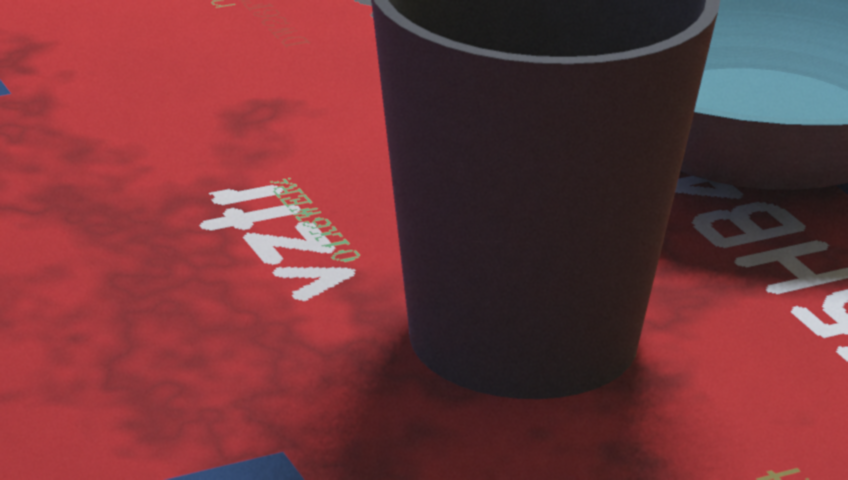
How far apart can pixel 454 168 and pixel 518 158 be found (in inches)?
0.61

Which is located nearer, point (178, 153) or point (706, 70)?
point (178, 153)

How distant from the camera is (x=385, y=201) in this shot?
2.206ft

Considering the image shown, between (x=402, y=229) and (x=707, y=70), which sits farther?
(x=707, y=70)

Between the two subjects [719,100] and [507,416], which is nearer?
[507,416]

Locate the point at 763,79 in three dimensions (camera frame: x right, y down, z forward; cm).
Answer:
(9.5, -4.5, 73.4)

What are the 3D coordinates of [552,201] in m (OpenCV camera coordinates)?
(0.027, -0.008, 0.560)

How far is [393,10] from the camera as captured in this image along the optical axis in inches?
22.04

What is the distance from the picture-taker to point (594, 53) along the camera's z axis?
0.611 metres

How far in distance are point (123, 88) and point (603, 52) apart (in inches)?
6.67

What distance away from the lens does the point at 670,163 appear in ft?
1.880

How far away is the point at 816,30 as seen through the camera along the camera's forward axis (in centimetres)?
74.2

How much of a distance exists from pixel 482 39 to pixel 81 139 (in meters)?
0.137

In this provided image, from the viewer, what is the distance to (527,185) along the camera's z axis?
0.558 metres

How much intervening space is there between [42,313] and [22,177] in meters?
0.069

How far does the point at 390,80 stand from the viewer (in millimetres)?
568

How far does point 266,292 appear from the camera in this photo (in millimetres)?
630

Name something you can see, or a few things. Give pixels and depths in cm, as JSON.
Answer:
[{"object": "cup", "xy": [535, 178], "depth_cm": 55.7}]
